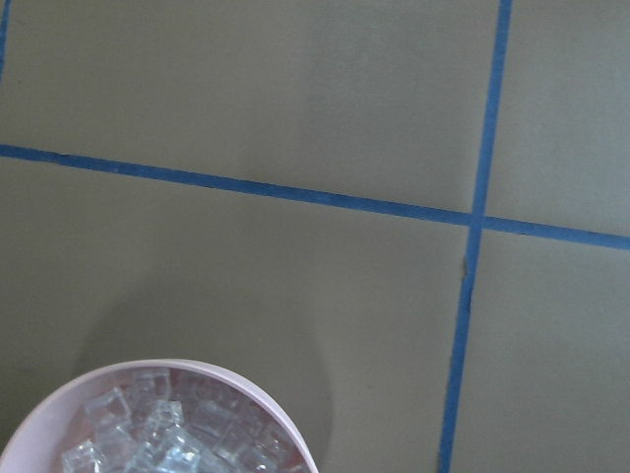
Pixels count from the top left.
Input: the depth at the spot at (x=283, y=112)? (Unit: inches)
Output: Roughly 14.5 inches.
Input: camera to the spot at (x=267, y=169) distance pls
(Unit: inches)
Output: Roughly 14.4 inches.
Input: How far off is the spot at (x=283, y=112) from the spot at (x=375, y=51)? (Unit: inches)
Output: Roughly 3.5 inches.
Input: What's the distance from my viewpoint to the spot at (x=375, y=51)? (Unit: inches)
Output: Roughly 14.4 inches.
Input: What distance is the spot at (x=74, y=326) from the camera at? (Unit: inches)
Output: Roughly 14.4 inches.
